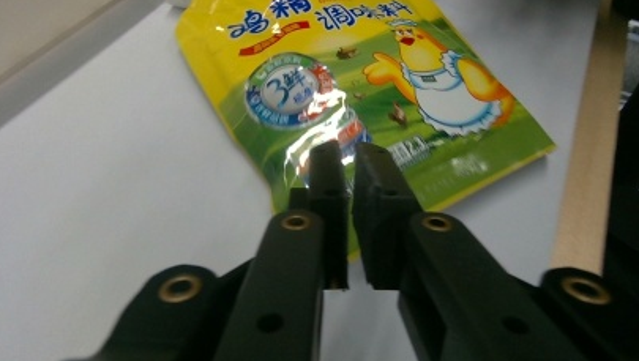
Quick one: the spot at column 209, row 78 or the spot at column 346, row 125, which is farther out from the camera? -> Out of the spot at column 346, row 125 and the spot at column 209, row 78, the one further from the camera is the spot at column 209, row 78.
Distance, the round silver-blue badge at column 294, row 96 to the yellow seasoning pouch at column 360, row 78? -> A straight line from the round silver-blue badge at column 294, row 96 to the yellow seasoning pouch at column 360, row 78 would be 1.3 inches long.
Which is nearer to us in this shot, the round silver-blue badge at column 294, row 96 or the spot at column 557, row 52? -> The round silver-blue badge at column 294, row 96 and the spot at column 557, row 52 differ in depth, and the closer of them is the round silver-blue badge at column 294, row 96.
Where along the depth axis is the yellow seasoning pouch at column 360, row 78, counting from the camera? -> The yellow seasoning pouch at column 360, row 78 appears at a camera distance of 6.2 inches.
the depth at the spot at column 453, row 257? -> Relative to the camera, the spot at column 453, row 257 sits at a depth of 2.5 inches.
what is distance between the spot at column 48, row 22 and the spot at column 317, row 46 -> The vector from the spot at column 48, row 22 to the spot at column 317, row 46 has a length of 5.6 inches.
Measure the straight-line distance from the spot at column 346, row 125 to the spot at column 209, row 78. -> Taking depth into account, the spot at column 346, row 125 and the spot at column 209, row 78 are 3.0 inches apart.
